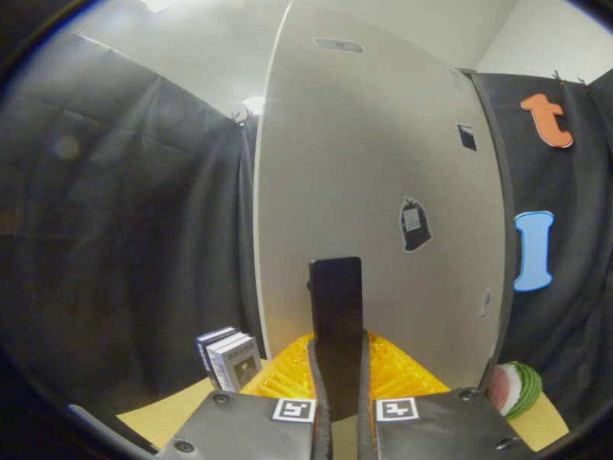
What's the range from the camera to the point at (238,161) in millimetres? Roughly 1060 millimetres.
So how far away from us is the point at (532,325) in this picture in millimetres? Roughly 524 millimetres.
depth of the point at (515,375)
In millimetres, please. Roughly 259 millimetres.
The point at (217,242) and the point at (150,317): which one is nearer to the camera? The point at (150,317).
